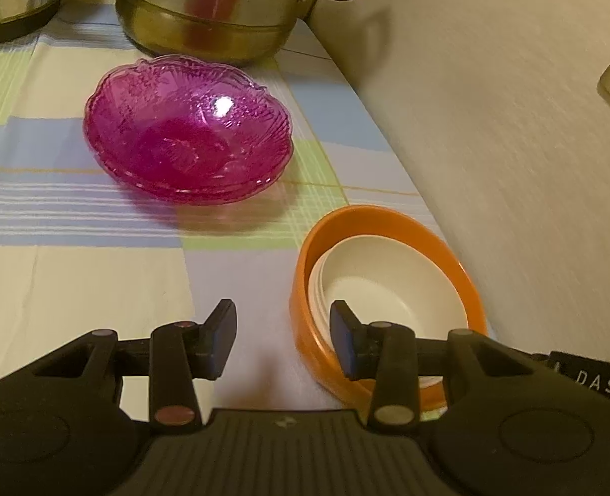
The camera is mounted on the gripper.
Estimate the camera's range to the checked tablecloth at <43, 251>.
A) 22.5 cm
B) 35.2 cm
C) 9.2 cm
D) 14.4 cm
A) 22.5 cm
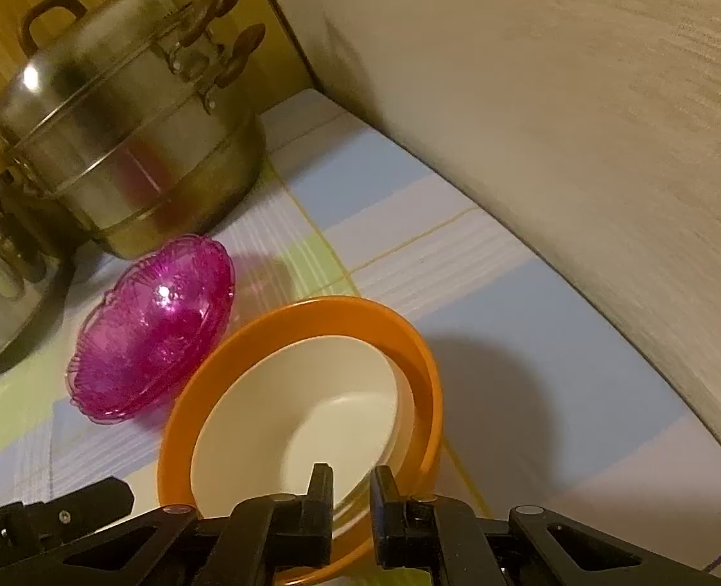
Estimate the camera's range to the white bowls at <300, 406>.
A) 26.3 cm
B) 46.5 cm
A) 26.3 cm
